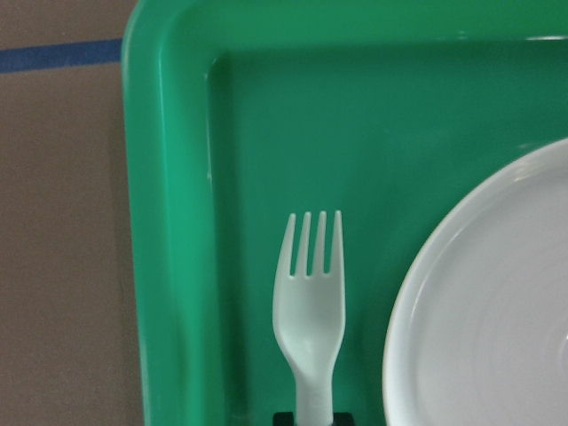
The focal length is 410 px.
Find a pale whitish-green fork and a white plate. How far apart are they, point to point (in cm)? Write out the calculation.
Pale whitish-green fork: at (308, 303), depth ≈ 15.0 cm
White plate: at (476, 351), depth ≈ 16.9 cm
Gap across the image ≈ 7.4 cm
Depth gap = 16.9 − 15.0 = 1.9 cm
Distance = √(gap across the image² + depth gap²) = √(7.4² + 1.9²) = 7.6 cm
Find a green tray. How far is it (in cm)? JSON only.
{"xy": [374, 110], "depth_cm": 17.2}
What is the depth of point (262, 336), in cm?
17.8
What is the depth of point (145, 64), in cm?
14.2
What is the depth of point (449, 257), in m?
0.165
